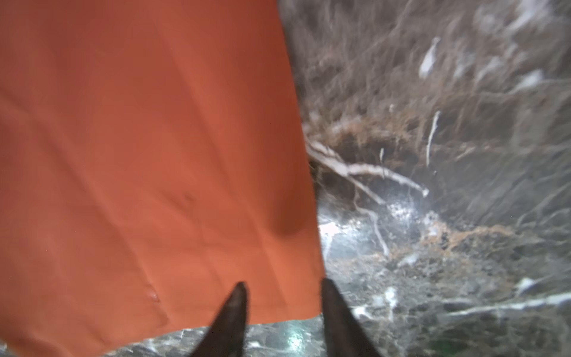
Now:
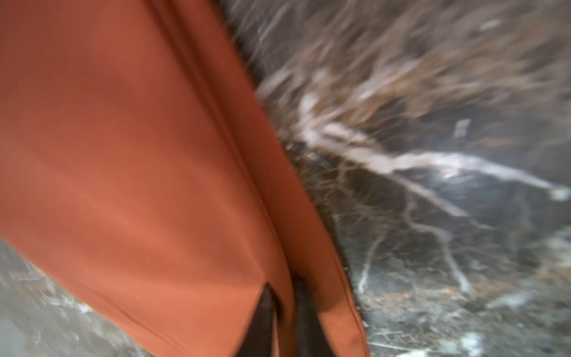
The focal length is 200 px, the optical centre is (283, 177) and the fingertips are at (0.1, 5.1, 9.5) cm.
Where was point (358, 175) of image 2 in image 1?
[329, 174]
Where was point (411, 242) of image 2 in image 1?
[356, 220]
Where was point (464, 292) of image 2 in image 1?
[385, 255]
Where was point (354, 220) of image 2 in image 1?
[324, 204]
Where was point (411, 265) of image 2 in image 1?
[356, 237]
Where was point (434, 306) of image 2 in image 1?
[369, 268]
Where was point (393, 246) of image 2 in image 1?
[346, 223]
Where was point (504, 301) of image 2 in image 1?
[406, 260]
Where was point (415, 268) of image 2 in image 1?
[358, 239]
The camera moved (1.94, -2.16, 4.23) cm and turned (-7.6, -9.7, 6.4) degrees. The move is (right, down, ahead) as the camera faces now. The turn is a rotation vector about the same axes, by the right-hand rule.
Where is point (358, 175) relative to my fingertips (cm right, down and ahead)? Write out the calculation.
In image 1: (329, 174)
Lens distortion: small
Without the rotation = (329, 174) rotated by (7.6, 9.7, -6.4) degrees = (365, 139)
Shift in y = 139 - 175 = -36 px
Pixels from centre = 139 - 177 = -38 px
Depth = (focal length × move down - pixels from centre × move ahead) / shift = (200 × (-2.16) - (-38) × 4.23) / (-36) = (-432 - (-160.74)) / (-36) = -271.26 / (-36) = 7.5 cm
Right of the camera = (x - centre x) × depth / focal length = (358 - 283) × 7.5 / 200 = 2.8 cm
Down from the camera = (y - centre y) × depth / focal length = (175 - 177) × 7.5 / 200 = -0.1 cm
From the fingertips = (right, down, depth) - fingertips = (2.8, -0.1, 7.5) - (0.1, 5.1, 9.5) = (2.7, -5.2, -2.0) cm
Between the fingers? no
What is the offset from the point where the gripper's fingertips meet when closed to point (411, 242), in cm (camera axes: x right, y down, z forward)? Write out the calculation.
In image 1: (356, 220)
Lens distortion: small
Without the rotation = (356, 220) rotated by (7.6, 9.7, -6.4) degrees = (399, 184)
Shift in y = 184 - 242 = -58 px
Pixels from centre = 184 - 177 = 7 px
Depth = (focal length × move down - pixels from centre × move ahead) / shift = (200 × (-2.16) - 7 × 4.23) / (-58) = (-432 - 29.61) / (-58) = -461.61 / (-58) = 8.0 cm
Right of the camera ≈ 5.1 cm
Down from the camera ≈ 2.4 cm
From the fingertips = (right, down, depth) - fingertips = (5.1, 2.4, 8.0) - (0.1, 5.1, 9.5) = (5.0, -2.7, -1.5) cm
Between the fingers? no
